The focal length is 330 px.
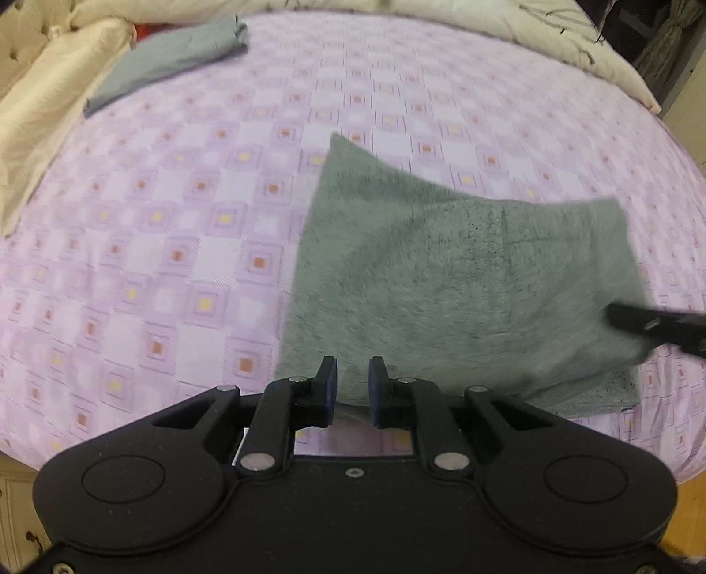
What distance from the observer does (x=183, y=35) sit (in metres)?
0.40

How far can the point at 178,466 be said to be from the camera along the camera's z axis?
2.11 inches

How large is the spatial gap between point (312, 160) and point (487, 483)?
280mm

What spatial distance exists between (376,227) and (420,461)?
7.54 inches

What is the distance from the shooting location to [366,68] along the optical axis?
1.207 ft

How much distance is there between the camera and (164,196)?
25.7 centimetres

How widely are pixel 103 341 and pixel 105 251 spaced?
90 millimetres

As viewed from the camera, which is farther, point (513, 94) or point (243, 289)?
point (513, 94)

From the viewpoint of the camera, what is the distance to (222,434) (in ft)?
0.25

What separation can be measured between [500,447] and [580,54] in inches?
37.17

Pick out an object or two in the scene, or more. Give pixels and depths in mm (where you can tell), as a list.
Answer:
- purple patterned bedsheet (176,247): 233 mm
- grey pants (463,287): 212 mm
- cream duvet (44,132)

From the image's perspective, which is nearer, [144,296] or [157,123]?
[144,296]

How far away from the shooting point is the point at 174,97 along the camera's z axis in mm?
334

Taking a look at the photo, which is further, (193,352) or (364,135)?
(364,135)

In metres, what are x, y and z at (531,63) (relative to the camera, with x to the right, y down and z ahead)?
(0.328, -0.428, 0.447)

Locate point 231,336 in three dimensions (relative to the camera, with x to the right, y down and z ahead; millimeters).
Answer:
(-81, 29, 204)

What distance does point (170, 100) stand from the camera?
0.33 metres

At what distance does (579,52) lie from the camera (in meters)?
0.52
